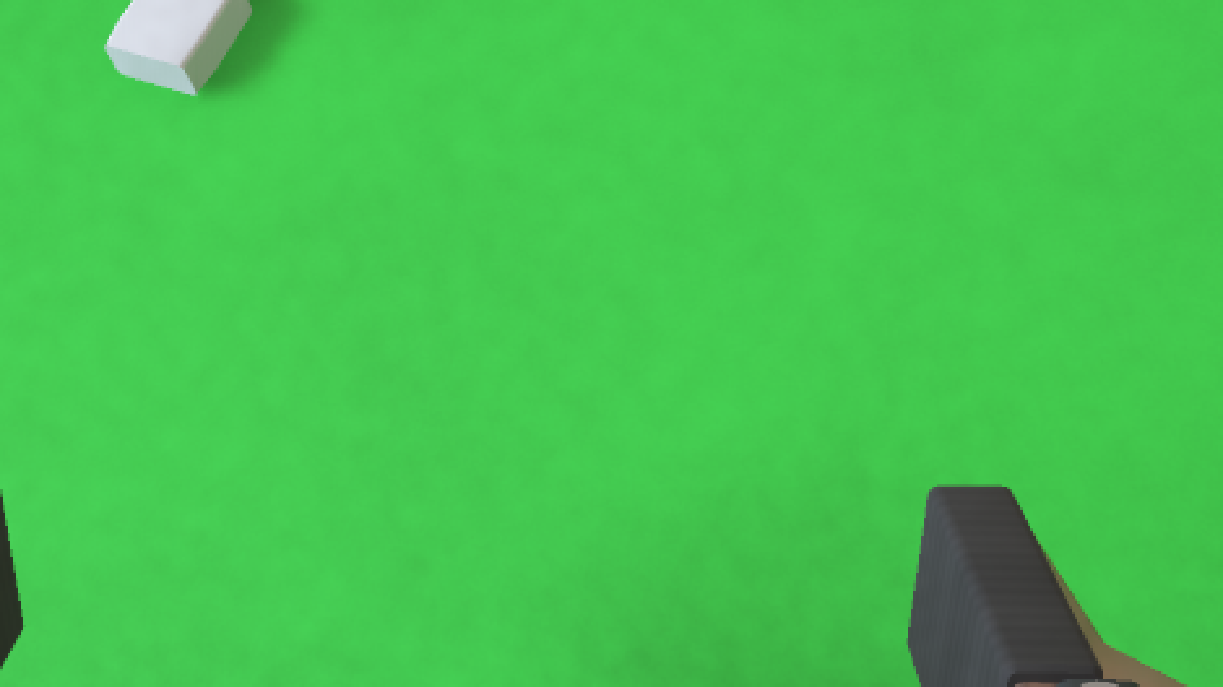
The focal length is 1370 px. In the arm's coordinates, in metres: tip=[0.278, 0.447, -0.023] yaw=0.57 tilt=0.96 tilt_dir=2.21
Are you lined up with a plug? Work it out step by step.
Plug: pixel (188, 11)
Spot straight below the gripper: (516, 675)
Offset right in the picture ≈ -0.061 m
Offset up in the picture ≈ 0.109 m
Picture right, in the arm's axes = (cos(yaw), sin(yaw)) = (cos(0.57), sin(0.57)) = (0.842, 0.540)
Picture up, in the arm's axes = (-sin(yaw), cos(yaw)) = (-0.540, 0.842)
Move = offset right × picture right + offset up × picture up = -0.061 × (0.842, 0.540) + 0.109 × (-0.540, 0.842) = (-0.110, 0.059) m
Goal = tip + move = (0.278, 0.447) + (-0.110, 0.059) = (0.168, 0.506) m
Distance to move = √((-0.110)² + 0.059²) = 0.125 m
Lined up (within 0.02 m)? 0.125 ≥ 0.02, so no
